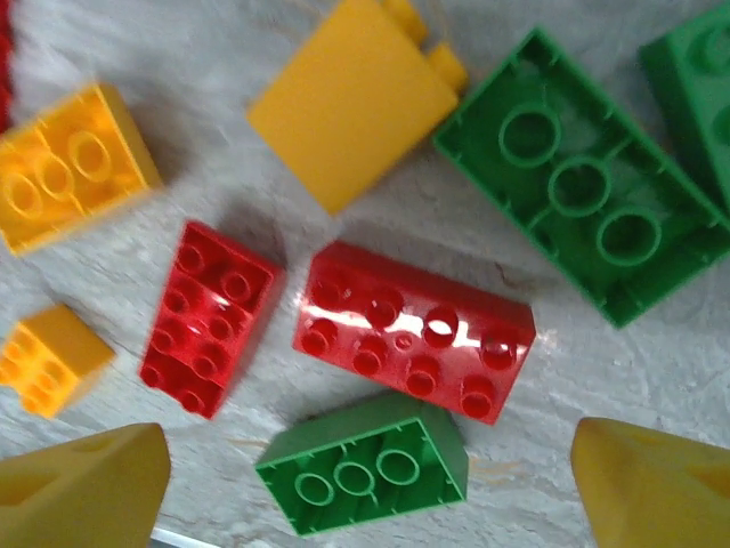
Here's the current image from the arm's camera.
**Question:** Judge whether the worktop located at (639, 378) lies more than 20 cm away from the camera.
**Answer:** No

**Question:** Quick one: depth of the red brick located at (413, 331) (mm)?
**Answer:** About 122 mm

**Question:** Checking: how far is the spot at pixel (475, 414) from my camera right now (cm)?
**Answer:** About 12.1 cm

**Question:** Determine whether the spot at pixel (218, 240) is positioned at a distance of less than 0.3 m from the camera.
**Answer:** Yes

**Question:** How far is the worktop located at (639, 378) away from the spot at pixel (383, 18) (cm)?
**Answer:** About 11.9 cm

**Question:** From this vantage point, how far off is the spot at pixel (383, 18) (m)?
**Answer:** About 0.089 m

